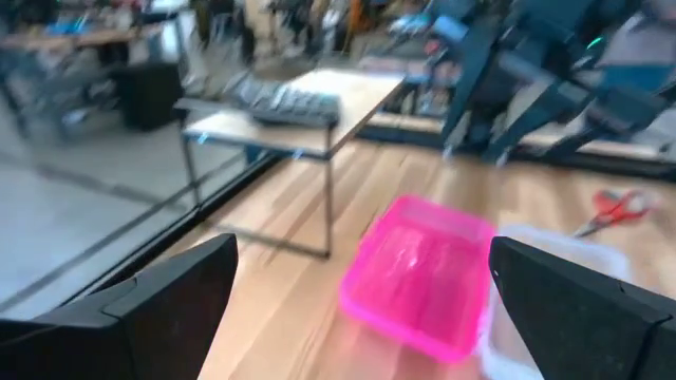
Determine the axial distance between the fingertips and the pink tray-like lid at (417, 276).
Approximately 24.6 centimeters
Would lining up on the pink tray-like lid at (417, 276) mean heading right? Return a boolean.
True
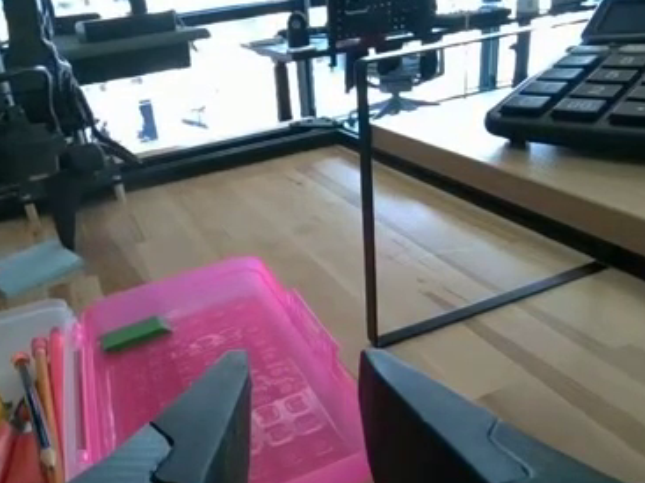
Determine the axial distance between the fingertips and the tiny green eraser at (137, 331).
Approximately 27.0 centimeters
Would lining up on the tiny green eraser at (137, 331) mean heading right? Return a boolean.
False
